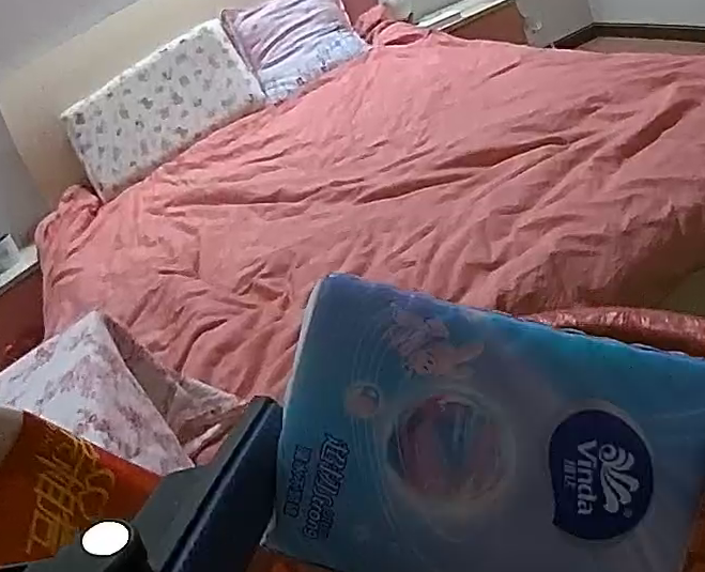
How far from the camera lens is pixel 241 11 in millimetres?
2264

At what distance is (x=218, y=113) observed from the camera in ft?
7.08

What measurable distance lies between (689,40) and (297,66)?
1.69 m

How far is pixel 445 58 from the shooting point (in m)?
1.78

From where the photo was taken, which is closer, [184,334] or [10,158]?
[184,334]

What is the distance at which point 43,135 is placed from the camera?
7.109ft

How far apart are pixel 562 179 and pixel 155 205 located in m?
1.24

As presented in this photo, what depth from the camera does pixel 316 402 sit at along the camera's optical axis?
107 millimetres

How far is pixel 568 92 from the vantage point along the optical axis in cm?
120.9

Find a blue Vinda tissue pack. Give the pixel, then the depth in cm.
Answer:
(502, 445), 10.0 cm

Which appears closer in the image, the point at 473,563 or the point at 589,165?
the point at 473,563

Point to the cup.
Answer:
[63, 488]

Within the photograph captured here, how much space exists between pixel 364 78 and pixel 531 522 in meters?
1.99

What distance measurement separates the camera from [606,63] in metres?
1.28

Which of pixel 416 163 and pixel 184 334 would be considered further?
pixel 416 163

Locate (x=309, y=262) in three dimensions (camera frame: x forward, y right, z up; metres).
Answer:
(1.065, -0.069, 0.037)

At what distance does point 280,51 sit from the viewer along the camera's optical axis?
88.30 inches

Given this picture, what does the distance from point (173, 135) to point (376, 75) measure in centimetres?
70.8

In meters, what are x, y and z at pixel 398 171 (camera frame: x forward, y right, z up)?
(1.233, 0.084, 0.214)
